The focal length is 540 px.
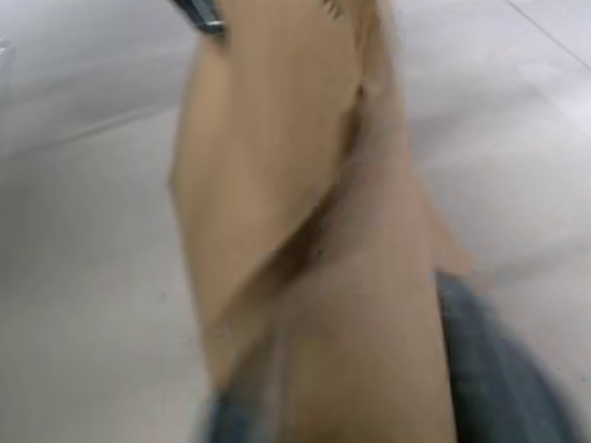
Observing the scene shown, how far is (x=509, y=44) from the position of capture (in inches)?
12.35

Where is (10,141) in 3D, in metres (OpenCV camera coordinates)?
(-0.166, -0.047, 0.319)

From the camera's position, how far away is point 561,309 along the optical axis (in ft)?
0.663

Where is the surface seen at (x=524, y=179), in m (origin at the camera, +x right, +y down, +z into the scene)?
(0.106, -0.019, 0.246)

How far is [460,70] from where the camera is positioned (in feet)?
1.004

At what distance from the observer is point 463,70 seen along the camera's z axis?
0.306 m

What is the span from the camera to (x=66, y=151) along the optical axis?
30.4 centimetres

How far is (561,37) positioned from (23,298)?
0.318 m

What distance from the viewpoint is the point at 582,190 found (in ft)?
0.781

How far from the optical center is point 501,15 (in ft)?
1.098

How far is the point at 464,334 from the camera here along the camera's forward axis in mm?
68

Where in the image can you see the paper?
(277, 175)
